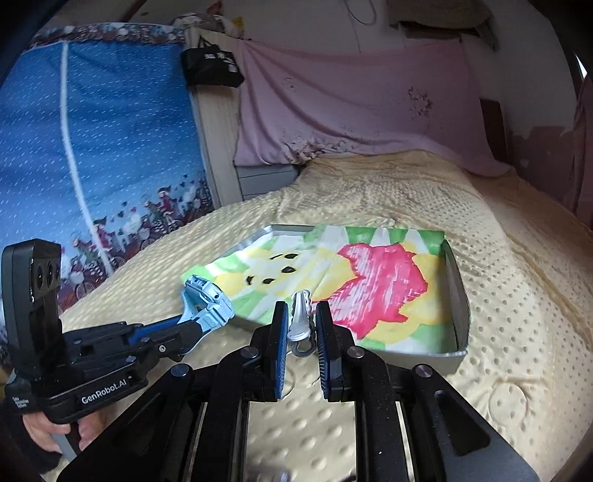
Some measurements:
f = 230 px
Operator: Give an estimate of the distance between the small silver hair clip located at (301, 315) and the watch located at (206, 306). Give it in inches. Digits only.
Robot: 3.8
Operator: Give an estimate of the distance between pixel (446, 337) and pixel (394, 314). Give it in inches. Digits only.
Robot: 2.8
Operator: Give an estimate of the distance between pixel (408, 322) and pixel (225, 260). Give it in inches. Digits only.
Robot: 11.6
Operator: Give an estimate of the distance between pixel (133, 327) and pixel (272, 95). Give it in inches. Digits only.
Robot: 66.0
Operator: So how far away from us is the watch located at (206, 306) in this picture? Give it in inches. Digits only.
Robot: 6.8
